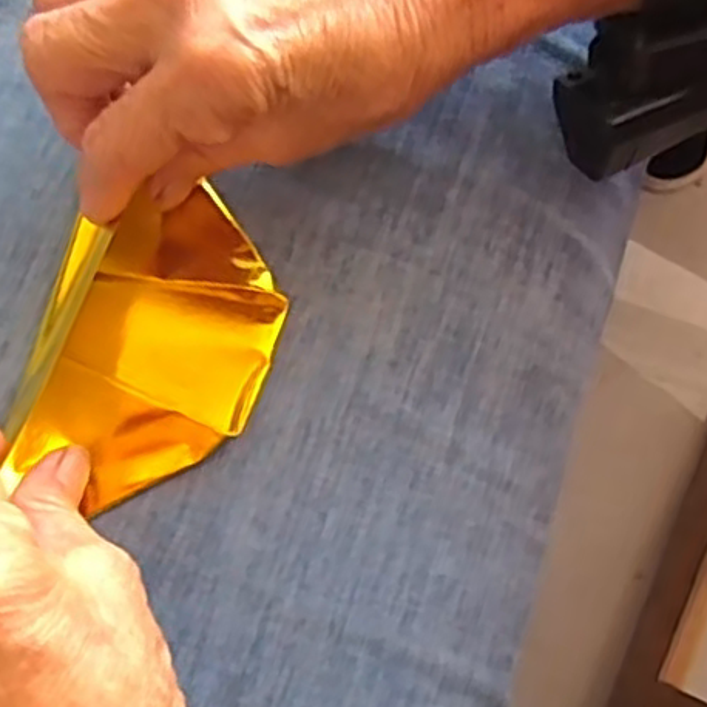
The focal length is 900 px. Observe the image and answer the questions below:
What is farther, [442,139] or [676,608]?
[676,608]

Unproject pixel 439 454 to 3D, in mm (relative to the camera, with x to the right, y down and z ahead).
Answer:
(27, 32, 283)

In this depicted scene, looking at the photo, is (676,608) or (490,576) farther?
(676,608)

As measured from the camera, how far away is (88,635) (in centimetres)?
21.7

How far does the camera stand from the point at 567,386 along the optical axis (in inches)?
12.17

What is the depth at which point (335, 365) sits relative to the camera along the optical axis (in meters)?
0.286

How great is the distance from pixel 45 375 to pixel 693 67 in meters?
0.223

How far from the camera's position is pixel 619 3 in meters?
0.264

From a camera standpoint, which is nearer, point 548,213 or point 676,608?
point 548,213

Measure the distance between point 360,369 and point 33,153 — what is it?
13.7 centimetres

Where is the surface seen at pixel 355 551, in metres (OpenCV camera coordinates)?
(0.001, 0.060, 0.274)

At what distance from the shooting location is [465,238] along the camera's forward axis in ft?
0.970

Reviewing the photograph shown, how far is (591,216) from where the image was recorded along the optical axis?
0.314 meters

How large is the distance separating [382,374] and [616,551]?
46.9cm

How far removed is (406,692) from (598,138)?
18.0 centimetres

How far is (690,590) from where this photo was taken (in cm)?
62.8

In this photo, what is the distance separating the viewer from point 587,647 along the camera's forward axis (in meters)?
0.661

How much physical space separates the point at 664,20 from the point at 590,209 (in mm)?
73

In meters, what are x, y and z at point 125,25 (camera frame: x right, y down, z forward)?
(-0.060, -0.087, 0.240)

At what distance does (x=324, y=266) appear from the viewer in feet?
0.962

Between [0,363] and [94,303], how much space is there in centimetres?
3.6
